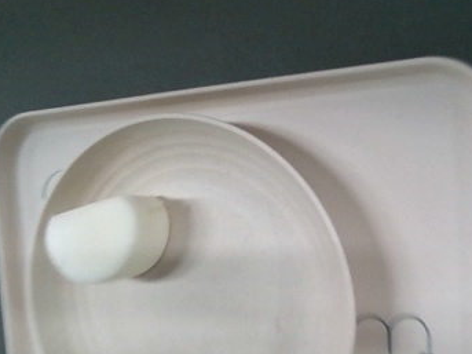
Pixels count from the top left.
(1) Out of the plate near [220, 347] and the small white bun, which is larger in reality?
Solution: the plate
(2) Should the small white bun be slid right or left to be centred horizontally, assuming the camera doesn't move?
Solution: right
(3) Getting the small white bun to the tray near [398, 143] means moving it which way on screen, right or left?
Solution: right
(4) In the camera view, which way is the small white bun from the plate near [220, 347]: left or right?
Solution: left
